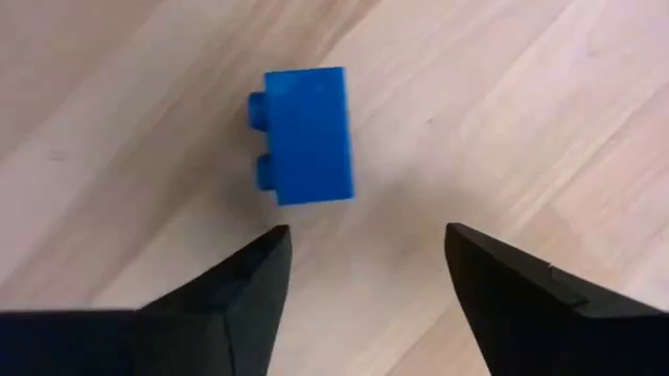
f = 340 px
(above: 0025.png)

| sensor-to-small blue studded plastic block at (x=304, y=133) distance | 8.0 cm. |
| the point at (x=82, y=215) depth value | 10.6 cm. |
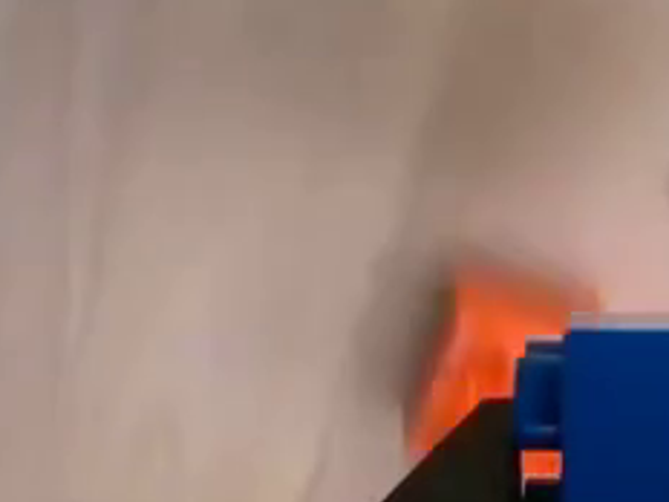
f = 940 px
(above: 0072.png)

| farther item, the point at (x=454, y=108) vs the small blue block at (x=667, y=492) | The point at (x=454, y=108). |
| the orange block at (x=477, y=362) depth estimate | 16.6 cm. |
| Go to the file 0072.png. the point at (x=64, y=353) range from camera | 18.1 cm. |
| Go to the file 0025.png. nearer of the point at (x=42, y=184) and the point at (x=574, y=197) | The point at (x=42, y=184). |
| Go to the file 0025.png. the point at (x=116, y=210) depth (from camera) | 10.7 cm. |
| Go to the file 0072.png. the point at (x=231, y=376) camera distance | 18.1 cm. |
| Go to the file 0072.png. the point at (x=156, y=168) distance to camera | 16.7 cm. |
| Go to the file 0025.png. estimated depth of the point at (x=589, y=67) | 12.0 cm. |
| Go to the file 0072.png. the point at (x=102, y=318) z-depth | 17.8 cm. |
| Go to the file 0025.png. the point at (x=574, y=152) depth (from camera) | 12.2 cm. |
